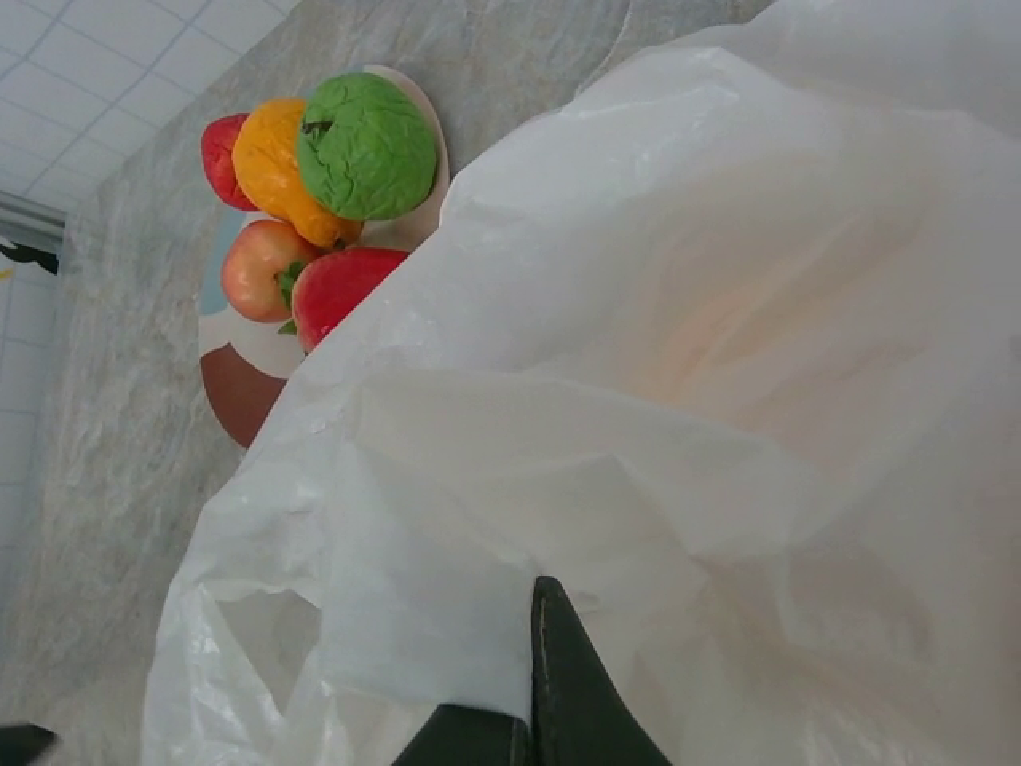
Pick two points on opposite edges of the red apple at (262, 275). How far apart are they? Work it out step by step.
True size: about 5.8 cm
Endpoints: (242, 316), (288, 225)
Size in the image = sqrt((288 - 242)^2 + (316 - 225)^2) = 102 px
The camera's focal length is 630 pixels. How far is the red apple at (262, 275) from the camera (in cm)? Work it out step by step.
Depth = focal length * true size / size in the image = 630 * 5.8 / 102 = 35.8 cm
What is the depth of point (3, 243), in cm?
74.4
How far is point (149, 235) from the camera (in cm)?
58.0
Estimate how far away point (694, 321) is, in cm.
21.8
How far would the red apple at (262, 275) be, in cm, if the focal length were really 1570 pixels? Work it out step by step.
Depth = focal length * true size / size in the image = 1570 * 5.8 / 102 = 89.3 cm
